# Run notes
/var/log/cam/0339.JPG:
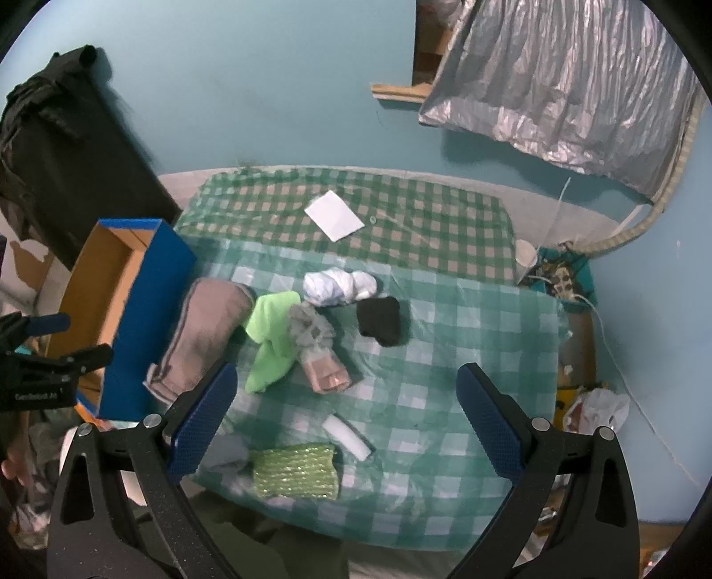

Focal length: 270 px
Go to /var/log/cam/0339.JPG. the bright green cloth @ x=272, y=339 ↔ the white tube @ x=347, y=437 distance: 16 cm
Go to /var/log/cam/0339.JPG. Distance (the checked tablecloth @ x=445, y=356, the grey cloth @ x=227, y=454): 30 cm
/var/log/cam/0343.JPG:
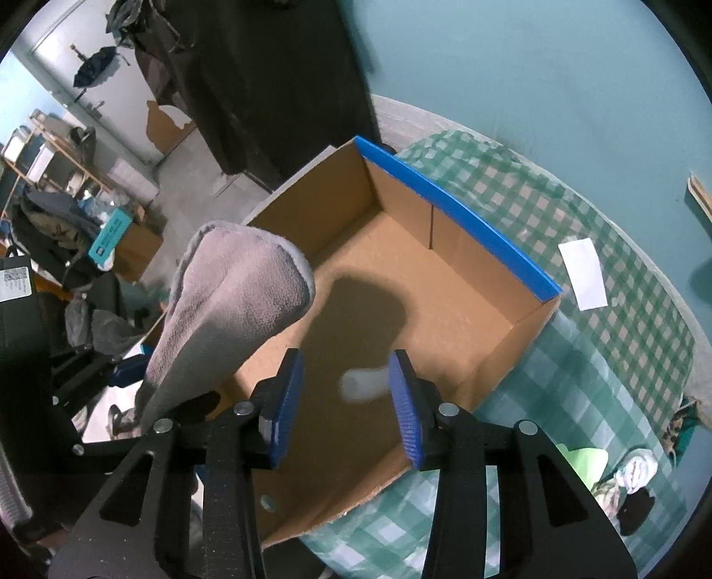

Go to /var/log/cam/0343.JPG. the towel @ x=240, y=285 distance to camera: 15 cm
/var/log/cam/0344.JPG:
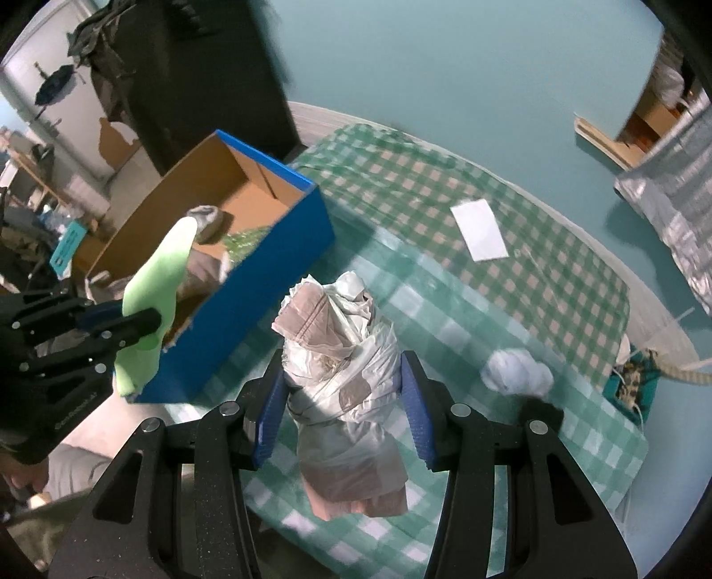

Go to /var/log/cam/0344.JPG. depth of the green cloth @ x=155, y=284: 15 cm
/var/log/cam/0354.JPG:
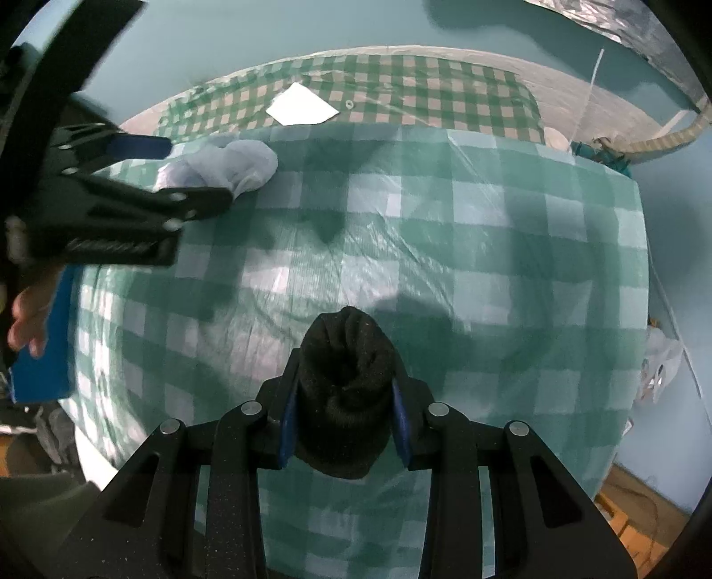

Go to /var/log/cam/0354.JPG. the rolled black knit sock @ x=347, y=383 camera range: 9 cm
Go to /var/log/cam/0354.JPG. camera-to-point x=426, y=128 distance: 16 cm
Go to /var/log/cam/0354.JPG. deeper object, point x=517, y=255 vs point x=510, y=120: point x=510, y=120
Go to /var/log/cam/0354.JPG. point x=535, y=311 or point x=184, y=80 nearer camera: point x=535, y=311
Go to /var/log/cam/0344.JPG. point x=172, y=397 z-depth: 26 cm
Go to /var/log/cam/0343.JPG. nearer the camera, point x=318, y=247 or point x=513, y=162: point x=318, y=247
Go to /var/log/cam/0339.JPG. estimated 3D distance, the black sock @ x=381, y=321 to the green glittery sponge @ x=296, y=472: 21 cm
